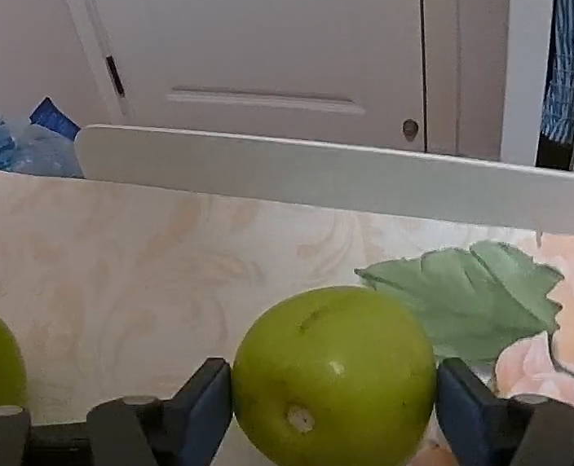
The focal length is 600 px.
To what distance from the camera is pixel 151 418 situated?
10.1 centimetres

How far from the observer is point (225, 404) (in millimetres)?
128

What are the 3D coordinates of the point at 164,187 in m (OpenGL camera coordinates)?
(-0.053, 0.019, -0.259)

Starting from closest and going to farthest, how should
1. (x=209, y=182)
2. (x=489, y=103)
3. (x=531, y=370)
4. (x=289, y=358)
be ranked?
(x=289, y=358) → (x=531, y=370) → (x=209, y=182) → (x=489, y=103)

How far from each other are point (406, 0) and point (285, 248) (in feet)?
3.123

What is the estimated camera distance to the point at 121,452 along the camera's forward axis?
0.081 m

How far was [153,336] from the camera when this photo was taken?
211mm

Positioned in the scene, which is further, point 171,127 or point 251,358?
point 171,127

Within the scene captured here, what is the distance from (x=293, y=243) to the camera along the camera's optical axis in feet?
0.749

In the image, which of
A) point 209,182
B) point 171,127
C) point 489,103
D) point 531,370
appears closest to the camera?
point 531,370

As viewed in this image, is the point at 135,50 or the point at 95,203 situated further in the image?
the point at 135,50

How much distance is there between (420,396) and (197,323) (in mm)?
106

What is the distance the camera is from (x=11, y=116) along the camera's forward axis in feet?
4.032

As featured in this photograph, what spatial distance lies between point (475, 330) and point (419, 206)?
50 millimetres

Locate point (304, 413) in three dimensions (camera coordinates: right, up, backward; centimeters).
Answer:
(0.3, -3.8, -12.4)

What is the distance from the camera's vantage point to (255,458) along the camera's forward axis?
0.172 metres

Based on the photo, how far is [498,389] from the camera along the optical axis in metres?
0.174

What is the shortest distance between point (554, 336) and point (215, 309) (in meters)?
0.117

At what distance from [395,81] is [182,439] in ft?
3.818

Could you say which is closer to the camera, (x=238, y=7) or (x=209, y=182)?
(x=209, y=182)

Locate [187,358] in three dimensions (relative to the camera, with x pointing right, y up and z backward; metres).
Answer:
(-0.034, -0.043, -0.202)

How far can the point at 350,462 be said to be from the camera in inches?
4.87

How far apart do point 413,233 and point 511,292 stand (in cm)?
4.2
